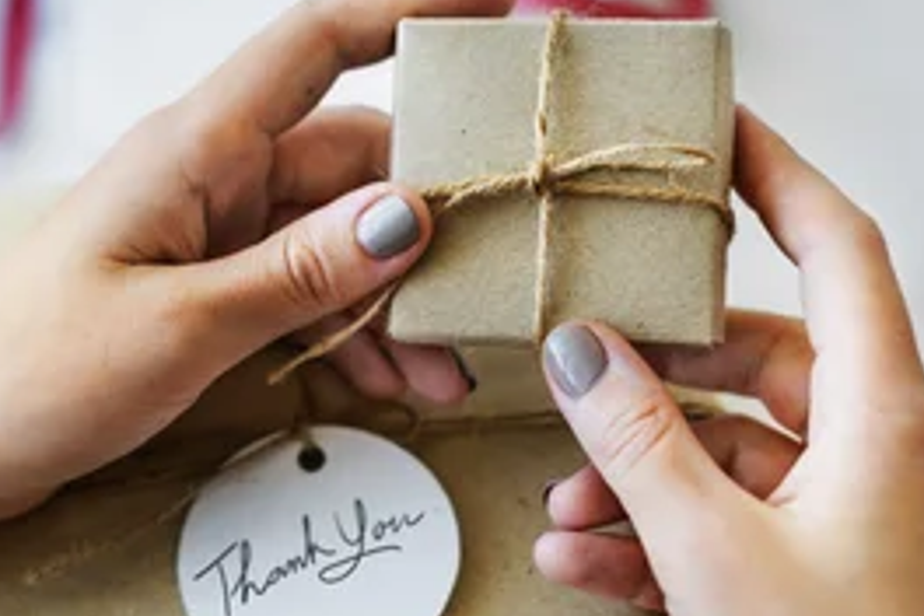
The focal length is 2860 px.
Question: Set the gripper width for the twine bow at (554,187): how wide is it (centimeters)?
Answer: The width of the twine bow at (554,187) is 5.1 cm.

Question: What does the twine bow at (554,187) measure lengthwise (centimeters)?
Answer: The maximum extent of the twine bow at (554,187) is roughly 8.5 cm.

